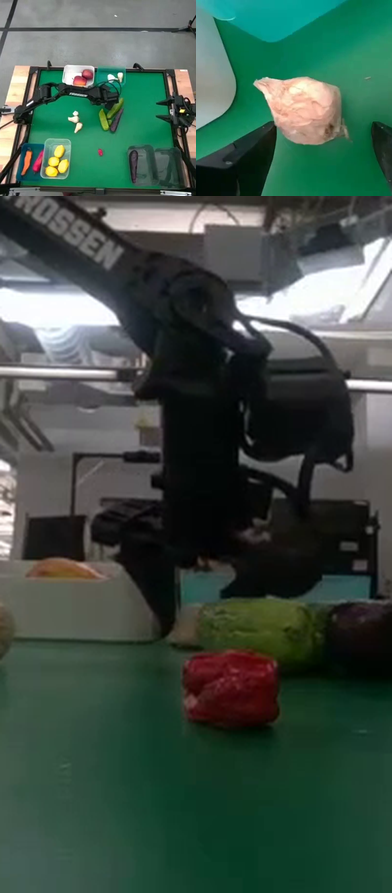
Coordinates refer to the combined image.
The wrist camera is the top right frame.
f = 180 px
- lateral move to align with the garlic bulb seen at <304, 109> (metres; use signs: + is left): 0.01
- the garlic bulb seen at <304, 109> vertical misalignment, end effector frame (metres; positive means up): 0.02
